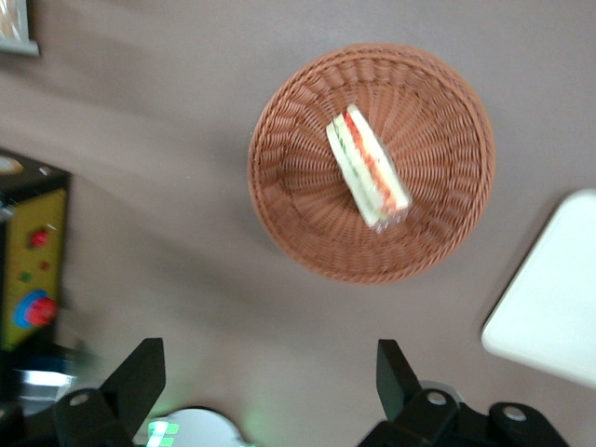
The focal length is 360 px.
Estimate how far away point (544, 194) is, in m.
0.480
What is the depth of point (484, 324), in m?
0.554
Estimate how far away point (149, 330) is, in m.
0.616
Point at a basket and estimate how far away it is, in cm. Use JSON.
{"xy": [290, 176], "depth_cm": 49.3}
